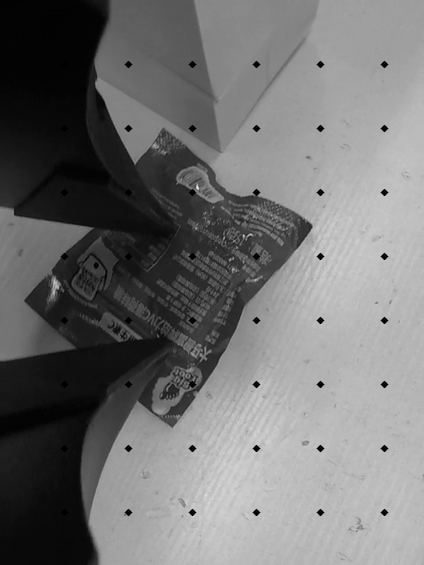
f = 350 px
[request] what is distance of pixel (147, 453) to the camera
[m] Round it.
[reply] 0.15 m
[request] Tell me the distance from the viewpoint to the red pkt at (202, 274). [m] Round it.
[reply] 0.14 m
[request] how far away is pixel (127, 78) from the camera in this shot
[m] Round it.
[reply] 0.16 m
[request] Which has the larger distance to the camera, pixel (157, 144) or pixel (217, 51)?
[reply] pixel (157, 144)
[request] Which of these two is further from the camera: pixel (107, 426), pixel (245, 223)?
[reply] pixel (245, 223)
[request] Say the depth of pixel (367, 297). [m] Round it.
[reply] 0.15 m
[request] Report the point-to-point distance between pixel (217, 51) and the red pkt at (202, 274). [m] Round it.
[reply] 0.08 m
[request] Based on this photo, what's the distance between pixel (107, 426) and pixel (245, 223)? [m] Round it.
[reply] 0.10 m
